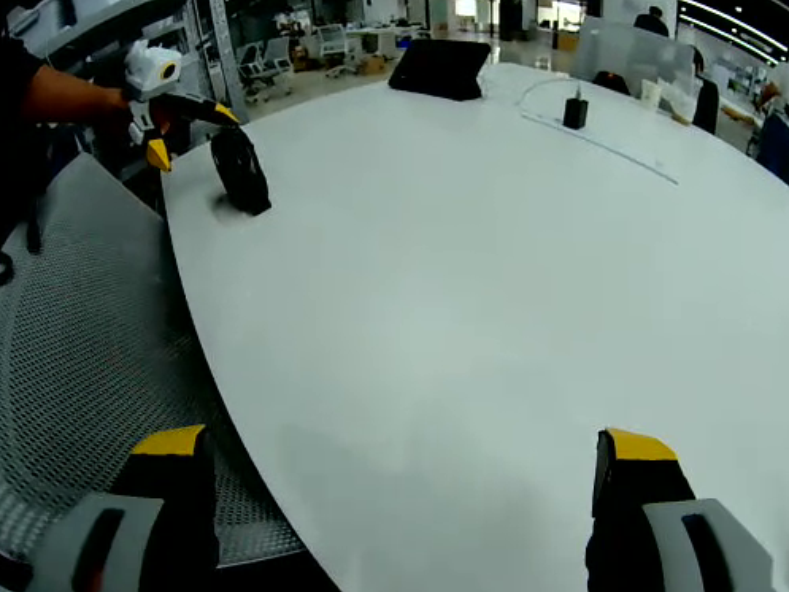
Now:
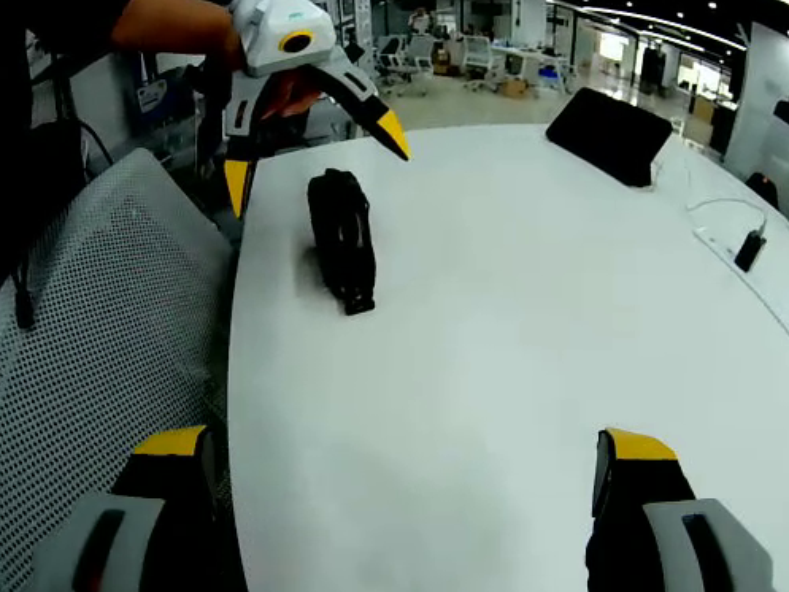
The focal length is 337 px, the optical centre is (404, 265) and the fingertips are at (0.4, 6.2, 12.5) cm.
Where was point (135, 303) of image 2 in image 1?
[104, 249]
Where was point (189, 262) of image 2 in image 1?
[135, 225]
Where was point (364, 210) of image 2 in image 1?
[251, 145]
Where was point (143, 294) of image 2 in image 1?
[108, 242]
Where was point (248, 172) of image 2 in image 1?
[166, 148]
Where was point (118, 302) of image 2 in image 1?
[91, 248]
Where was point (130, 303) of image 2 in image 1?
[100, 249]
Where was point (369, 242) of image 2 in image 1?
[259, 167]
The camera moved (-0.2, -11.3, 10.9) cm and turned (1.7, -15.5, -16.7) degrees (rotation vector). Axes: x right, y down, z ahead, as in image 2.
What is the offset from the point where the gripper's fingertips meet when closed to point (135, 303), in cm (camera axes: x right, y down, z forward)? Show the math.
In image 1: (104, 249)
Lens distortion: too large to triangulate
Estimated depth ≈ 18.9 cm
Right of the camera ≈ -19.8 cm
Down from the camera ≈ 2.8 cm
From the fingertips = (right, down, depth) − fingertips = (-19.8, 2.8, 18.9) − (0.4, 6.2, 12.5) = (-20.2, -3.4, 6.4) cm
Would the fingertips close on that exact spot? no
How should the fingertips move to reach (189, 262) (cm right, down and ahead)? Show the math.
In image 1: (135, 225)
Lens distortion: too large to triangulate
Estimated depth ≈ 27.1 cm
Right of the camera ≈ -20.3 cm
Down from the camera ≈ -0.3 cm
From the fingertips = (right, down, depth) − fingertips = (-20.3, -0.3, 27.1) − (0.4, 6.2, 12.5) = (-20.7, -6.5, 14.6) cm
Would the fingertips close on that exact spot? no
